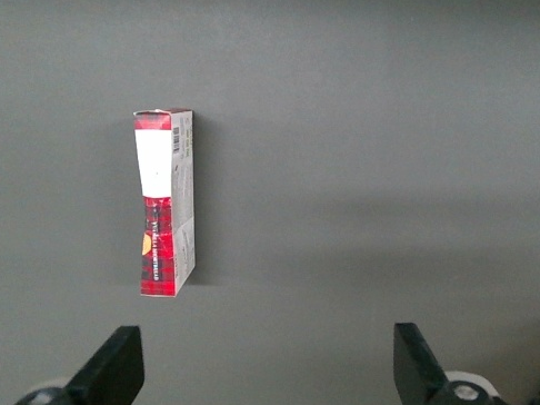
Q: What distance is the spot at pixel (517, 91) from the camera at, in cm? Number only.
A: 50.2
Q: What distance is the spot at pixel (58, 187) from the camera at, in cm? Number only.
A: 55.8
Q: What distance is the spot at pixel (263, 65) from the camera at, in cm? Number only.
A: 51.2
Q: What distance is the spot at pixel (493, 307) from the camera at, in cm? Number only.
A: 56.5
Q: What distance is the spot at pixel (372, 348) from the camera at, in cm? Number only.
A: 58.6
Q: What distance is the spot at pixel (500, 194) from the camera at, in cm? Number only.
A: 53.2
